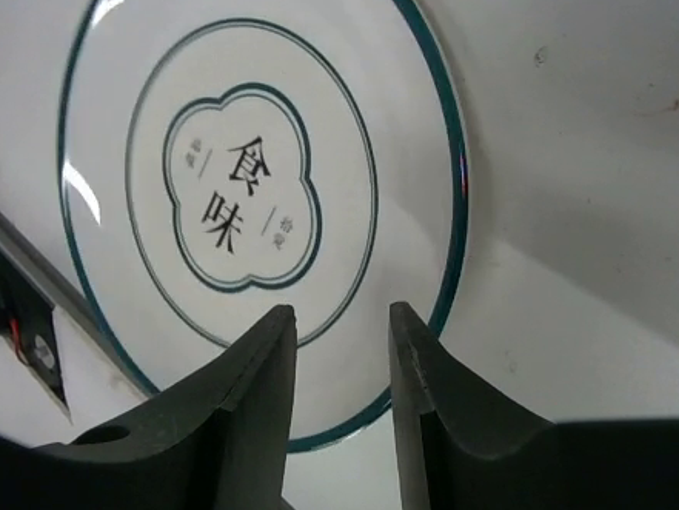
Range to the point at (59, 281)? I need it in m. approx. 0.448m
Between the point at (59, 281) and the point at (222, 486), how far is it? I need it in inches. approx. 16.4in
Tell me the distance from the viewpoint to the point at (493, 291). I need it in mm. approx. 175mm
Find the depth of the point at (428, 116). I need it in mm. approx. 169mm
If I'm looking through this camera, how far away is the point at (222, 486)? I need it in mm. approx. 77mm
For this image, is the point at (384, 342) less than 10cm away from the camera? no
